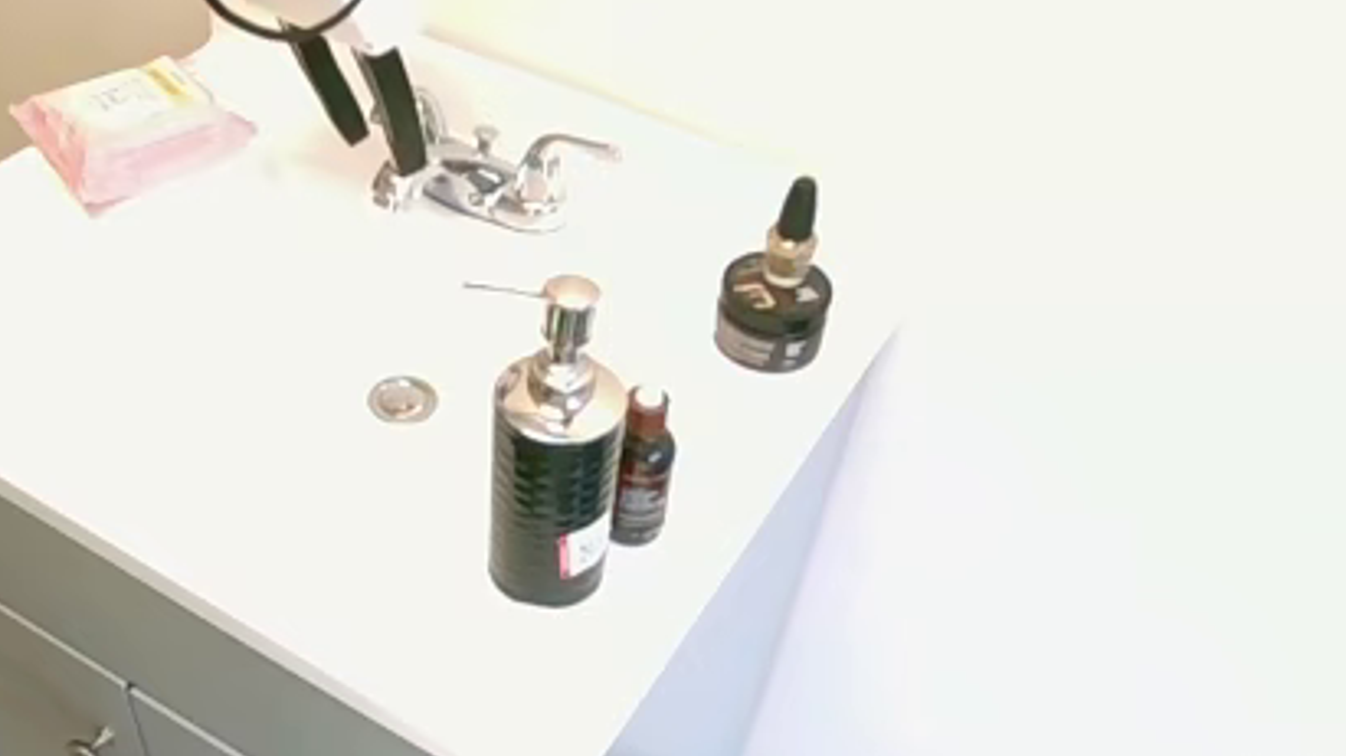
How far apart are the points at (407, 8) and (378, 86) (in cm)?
6.5
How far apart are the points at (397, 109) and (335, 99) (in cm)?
9.6
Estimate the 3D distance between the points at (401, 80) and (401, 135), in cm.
3.5
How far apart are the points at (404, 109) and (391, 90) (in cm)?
1.6
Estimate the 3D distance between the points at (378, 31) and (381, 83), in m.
0.059
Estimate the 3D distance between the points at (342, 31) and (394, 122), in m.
0.072
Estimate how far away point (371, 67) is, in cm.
75.9
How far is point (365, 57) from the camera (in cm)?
75.1
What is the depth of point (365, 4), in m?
0.703
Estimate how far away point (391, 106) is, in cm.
78.1
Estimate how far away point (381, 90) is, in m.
0.771
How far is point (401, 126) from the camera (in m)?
0.792
